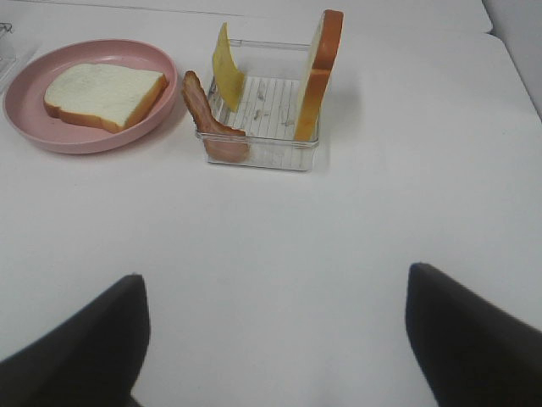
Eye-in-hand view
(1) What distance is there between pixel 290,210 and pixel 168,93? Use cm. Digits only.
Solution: 23.1
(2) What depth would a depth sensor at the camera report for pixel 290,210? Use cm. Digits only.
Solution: 44.2
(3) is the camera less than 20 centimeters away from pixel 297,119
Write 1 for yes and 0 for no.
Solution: 0
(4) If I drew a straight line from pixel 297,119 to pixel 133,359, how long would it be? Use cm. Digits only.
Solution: 39.1
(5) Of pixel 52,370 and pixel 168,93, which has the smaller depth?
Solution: pixel 52,370
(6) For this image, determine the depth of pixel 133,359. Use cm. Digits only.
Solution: 10.8
